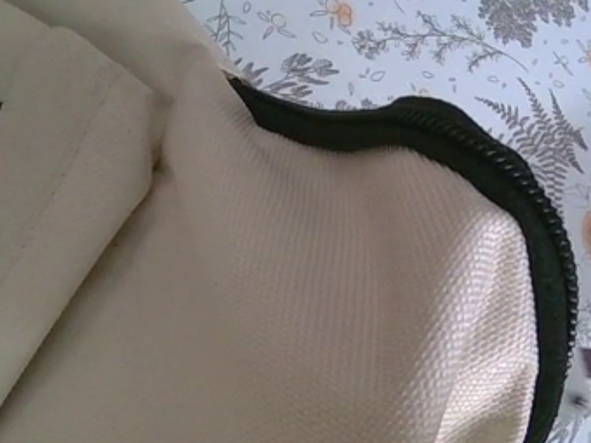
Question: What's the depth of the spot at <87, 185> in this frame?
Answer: 0.203 metres

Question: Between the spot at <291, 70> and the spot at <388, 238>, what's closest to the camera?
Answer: The spot at <388, 238>

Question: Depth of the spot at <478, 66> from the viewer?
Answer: 0.421 metres

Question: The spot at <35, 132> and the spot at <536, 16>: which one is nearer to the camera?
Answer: The spot at <35, 132>

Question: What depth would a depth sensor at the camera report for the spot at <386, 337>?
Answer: 0.080 metres

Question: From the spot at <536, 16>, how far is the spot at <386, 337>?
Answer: 0.435 metres

